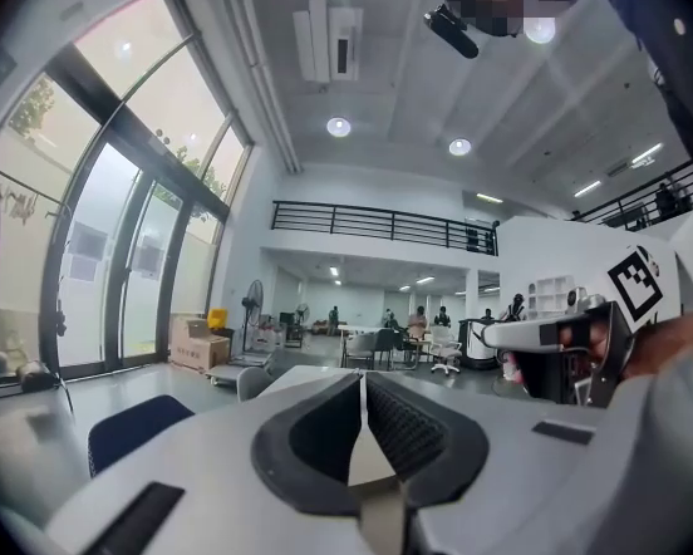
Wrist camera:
How far is the point at (x=246, y=166) from where the picture was taken? -> 3.51 m
Of the point at (x=245, y=225) and the point at (x=300, y=193), which sits deeper in the scene? -> the point at (x=300, y=193)
Would you say the point at (x=340, y=147) is behind the point at (x=490, y=389), depth-wise, from the camera's view? -> yes
What distance separates the point at (x=374, y=142) from the camera? -> 4.66 m
How far is the point at (x=353, y=123) from me, looking through this camera? -> 4.07 m
Roughly how far is the point at (x=340, y=147) from the point at (x=245, y=225) in the actual scene? -> 3.35 m
